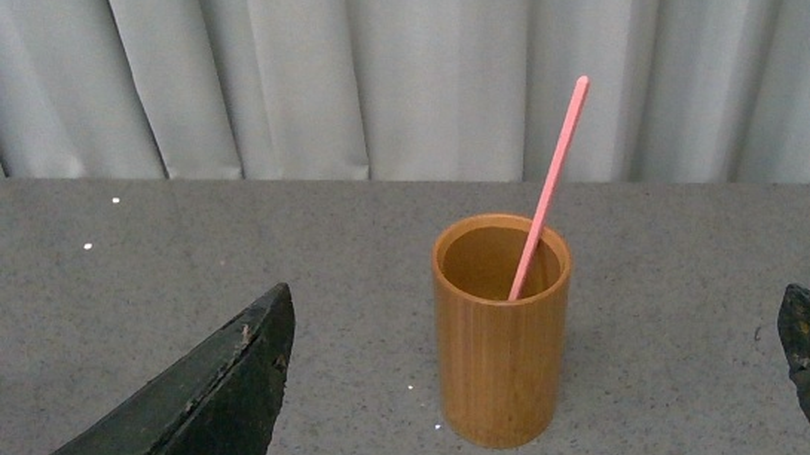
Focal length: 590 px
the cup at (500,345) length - 0.148 m
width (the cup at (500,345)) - 0.074 m
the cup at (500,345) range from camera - 0.331 m
